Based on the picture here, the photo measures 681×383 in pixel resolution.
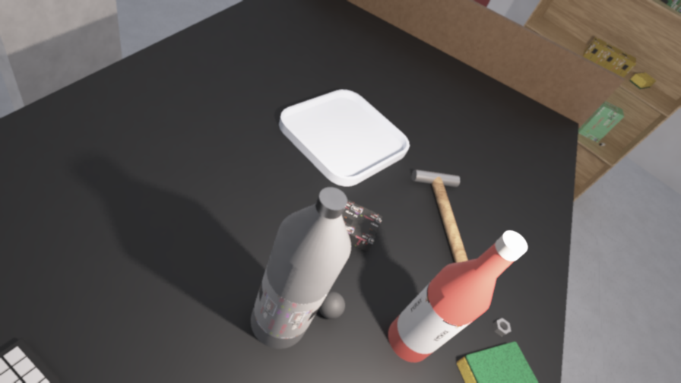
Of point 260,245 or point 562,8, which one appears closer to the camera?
point 260,245

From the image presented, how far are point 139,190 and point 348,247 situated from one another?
44.4 cm

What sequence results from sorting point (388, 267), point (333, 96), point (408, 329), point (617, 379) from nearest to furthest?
point (408, 329) < point (388, 267) < point (333, 96) < point (617, 379)

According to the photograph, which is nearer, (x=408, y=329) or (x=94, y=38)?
(x=408, y=329)

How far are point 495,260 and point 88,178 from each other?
0.663 metres

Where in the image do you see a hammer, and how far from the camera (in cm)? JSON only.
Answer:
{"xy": [445, 207], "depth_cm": 89.5}

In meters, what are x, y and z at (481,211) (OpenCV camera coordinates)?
(0.322, 0.046, 0.955)

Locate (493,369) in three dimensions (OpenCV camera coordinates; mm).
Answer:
(245, 286, 669)

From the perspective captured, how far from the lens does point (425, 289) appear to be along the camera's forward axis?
604 mm

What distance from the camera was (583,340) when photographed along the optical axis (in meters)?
1.585

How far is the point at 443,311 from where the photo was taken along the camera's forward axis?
558 millimetres

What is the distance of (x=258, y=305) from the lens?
1.915 feet

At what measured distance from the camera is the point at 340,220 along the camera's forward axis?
0.450m

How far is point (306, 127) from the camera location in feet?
3.155

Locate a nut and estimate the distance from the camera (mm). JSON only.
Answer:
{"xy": [504, 325], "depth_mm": 765}

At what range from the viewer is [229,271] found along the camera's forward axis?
683 mm

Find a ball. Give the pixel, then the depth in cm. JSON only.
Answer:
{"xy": [332, 305], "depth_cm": 65.3}

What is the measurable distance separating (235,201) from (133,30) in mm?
1644

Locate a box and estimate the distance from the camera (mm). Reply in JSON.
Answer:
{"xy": [361, 225], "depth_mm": 791}

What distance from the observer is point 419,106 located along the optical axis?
1160 mm

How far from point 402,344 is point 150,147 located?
58.0cm
